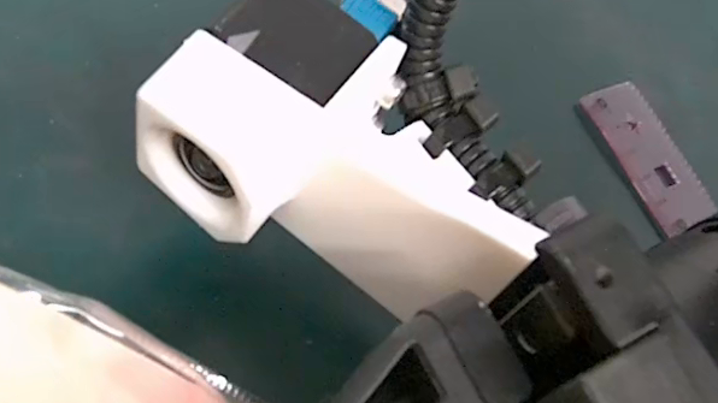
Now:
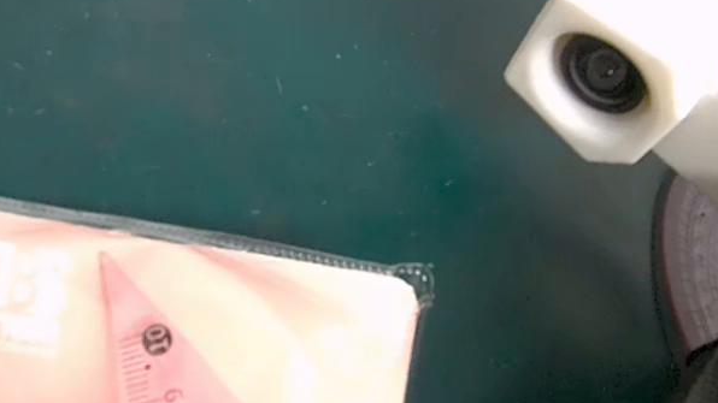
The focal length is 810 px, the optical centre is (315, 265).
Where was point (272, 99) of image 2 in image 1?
[158, 220]
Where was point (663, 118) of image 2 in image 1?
moved
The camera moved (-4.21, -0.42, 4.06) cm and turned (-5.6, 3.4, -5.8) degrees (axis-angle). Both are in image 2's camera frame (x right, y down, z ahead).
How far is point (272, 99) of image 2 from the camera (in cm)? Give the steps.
Match in image 1: (158, 220)
Lens distortion: small, but non-square pixels can throw off triangulation
Estimated depth ~ 16.5 cm
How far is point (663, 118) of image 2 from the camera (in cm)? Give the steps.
Match in image 1: it moved, so can't triangulate
Estimated depth ~ 12.6 cm
